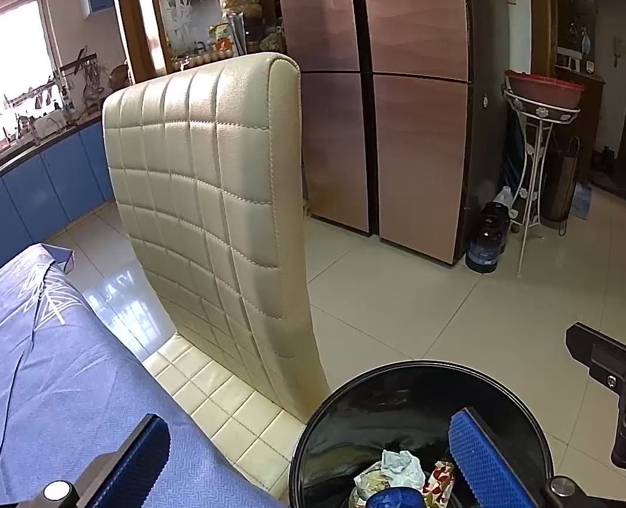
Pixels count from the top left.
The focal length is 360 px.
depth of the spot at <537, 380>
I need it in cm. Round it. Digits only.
98
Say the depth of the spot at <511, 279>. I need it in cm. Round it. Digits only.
141
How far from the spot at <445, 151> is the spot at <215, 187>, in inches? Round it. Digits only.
44
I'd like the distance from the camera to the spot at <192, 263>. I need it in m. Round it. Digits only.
0.48
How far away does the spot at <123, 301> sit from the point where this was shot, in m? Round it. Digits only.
1.66
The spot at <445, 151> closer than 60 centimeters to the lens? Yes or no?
no
